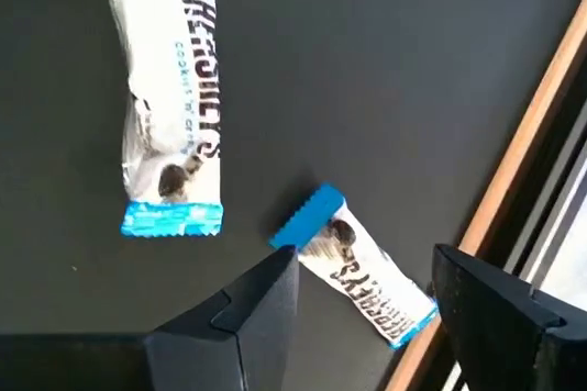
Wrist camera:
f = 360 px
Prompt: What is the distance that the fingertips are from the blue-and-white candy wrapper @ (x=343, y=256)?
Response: around 36 mm

